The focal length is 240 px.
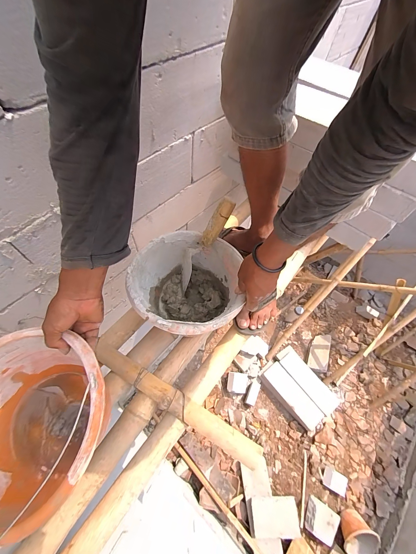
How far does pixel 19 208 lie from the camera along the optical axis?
0.518m

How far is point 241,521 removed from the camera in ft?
6.228

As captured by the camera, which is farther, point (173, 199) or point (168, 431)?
point (173, 199)

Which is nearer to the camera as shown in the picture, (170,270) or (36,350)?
(36,350)

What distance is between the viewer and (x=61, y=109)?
0.249 metres

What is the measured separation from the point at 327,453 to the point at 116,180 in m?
2.858

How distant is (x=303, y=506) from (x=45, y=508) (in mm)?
2469

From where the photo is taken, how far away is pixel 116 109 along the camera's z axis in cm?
25.2

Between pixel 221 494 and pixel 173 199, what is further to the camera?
pixel 221 494

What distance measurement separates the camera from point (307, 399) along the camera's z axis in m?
2.480

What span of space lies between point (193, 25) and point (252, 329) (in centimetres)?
74.8

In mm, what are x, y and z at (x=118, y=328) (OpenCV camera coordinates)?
(-232, 134, 616)

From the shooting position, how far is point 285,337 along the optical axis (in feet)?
8.683

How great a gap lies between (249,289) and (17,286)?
25.01 inches

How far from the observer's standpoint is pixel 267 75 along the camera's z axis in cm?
41.3

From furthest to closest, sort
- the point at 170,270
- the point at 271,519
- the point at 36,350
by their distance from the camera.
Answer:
the point at 271,519
the point at 170,270
the point at 36,350

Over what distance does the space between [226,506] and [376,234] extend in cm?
224.3

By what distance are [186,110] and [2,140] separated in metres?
0.491

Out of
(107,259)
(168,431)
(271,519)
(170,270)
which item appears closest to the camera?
(107,259)

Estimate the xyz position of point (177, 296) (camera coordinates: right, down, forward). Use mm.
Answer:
(-78, 50, 614)

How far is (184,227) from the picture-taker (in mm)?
1138

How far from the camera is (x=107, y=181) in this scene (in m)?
0.293

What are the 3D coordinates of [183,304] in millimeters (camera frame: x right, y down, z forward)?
(-62, 71, 602)
